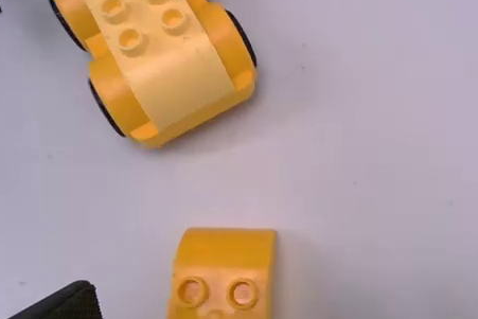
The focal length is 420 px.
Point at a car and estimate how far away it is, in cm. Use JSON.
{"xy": [151, 35], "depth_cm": 14.5}
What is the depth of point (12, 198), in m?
0.166
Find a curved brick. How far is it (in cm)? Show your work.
Pixel: (220, 317)
Edge pixels: (167, 312), (271, 317)
Size in pixels = √((271 − 167)² + (317 − 312)²) = 104 px
True size ≈ 3.2 cm
Depth = focal length × true size / size in pixels = 420 × 3.2 / 104 = 12.9 cm
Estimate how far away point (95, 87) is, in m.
0.147
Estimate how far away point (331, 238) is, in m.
0.156
